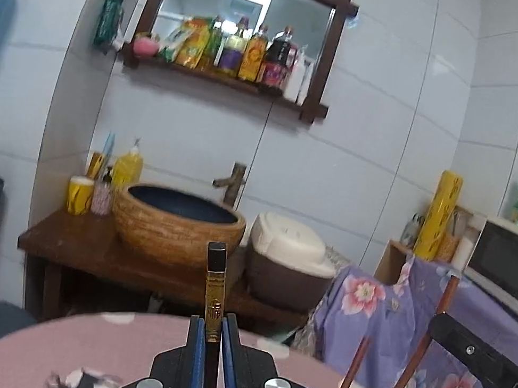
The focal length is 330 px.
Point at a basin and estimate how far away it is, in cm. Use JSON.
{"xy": [178, 224], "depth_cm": 77.5}
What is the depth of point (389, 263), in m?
1.257
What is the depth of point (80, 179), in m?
1.019
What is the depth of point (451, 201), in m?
1.002
